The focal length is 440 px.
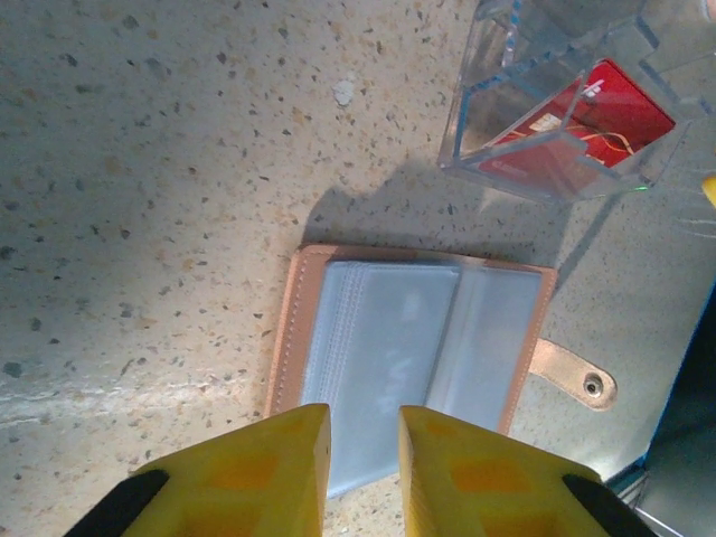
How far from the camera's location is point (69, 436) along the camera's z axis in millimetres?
115

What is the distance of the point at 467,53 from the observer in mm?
166

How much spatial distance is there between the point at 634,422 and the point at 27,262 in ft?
2.013

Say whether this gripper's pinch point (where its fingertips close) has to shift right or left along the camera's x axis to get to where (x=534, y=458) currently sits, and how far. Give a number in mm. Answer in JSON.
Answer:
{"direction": "right", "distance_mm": 26}

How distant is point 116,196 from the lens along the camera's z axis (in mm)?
106

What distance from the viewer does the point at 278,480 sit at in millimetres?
63

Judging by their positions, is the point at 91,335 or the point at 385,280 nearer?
the point at 91,335

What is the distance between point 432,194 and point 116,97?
0.116 metres

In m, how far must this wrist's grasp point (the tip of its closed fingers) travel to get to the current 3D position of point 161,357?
0.067

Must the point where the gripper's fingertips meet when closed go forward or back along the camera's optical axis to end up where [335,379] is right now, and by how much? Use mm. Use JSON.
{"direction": "forward", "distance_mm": 61}

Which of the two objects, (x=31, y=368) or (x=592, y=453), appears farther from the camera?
(x=592, y=453)

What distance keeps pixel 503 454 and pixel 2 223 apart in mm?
111

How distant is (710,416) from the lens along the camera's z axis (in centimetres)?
59.3

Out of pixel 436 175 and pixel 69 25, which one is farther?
pixel 436 175

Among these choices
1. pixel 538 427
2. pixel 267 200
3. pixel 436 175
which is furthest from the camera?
pixel 538 427

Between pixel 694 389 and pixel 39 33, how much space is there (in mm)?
774

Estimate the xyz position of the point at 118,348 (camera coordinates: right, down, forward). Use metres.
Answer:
(-0.065, 0.022, 0.116)

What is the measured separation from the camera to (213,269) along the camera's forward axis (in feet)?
0.417

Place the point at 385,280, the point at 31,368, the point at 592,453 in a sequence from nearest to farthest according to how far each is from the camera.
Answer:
1. the point at 31,368
2. the point at 385,280
3. the point at 592,453

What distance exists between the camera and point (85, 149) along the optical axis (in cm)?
9.9

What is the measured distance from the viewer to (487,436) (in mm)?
74

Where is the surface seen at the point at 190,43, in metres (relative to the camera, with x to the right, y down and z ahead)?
(-0.041, -0.055, 0.106)

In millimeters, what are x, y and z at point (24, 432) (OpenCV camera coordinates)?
(-84, 41, 108)

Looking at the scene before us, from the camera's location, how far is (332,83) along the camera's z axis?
13.4 cm

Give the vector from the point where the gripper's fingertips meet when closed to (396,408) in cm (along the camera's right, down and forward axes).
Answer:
(1.5, 2.4, 8.7)

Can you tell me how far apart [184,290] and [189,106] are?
0.163 ft
